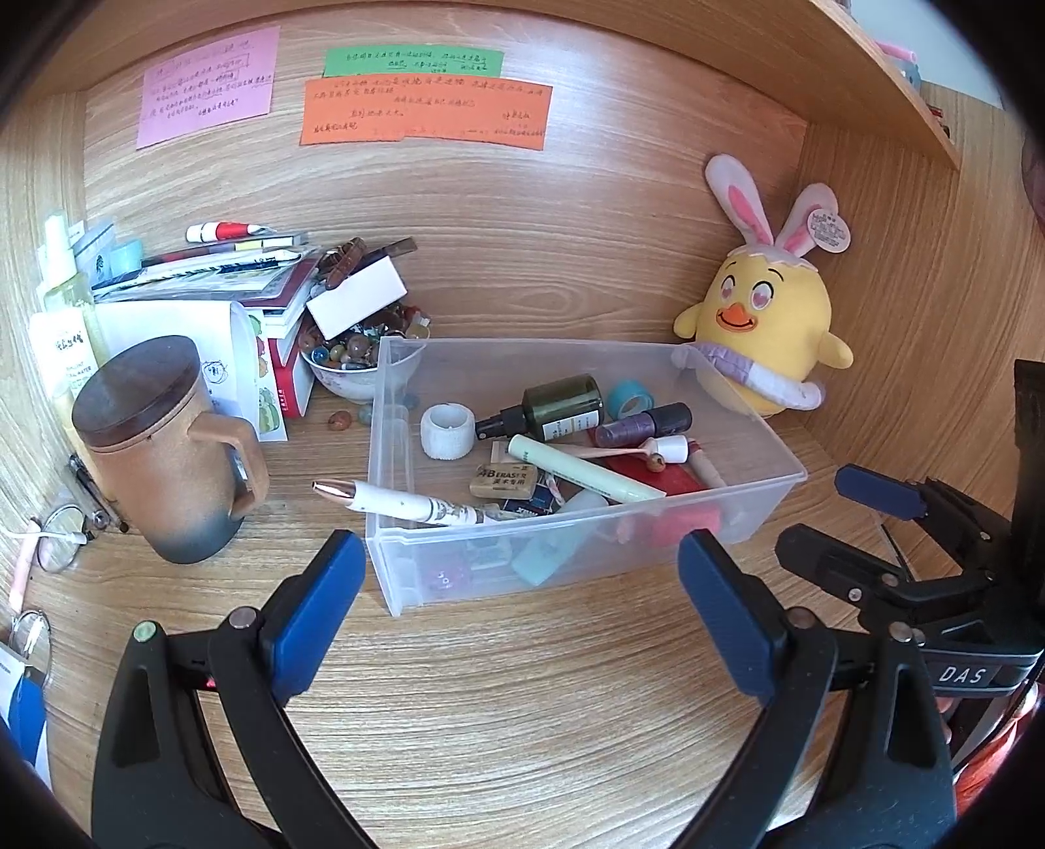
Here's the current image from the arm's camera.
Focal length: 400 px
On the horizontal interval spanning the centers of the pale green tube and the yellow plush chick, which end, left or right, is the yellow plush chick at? right
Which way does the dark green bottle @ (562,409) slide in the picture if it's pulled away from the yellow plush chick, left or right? left
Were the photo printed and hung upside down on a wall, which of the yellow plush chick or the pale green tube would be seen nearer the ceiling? the pale green tube
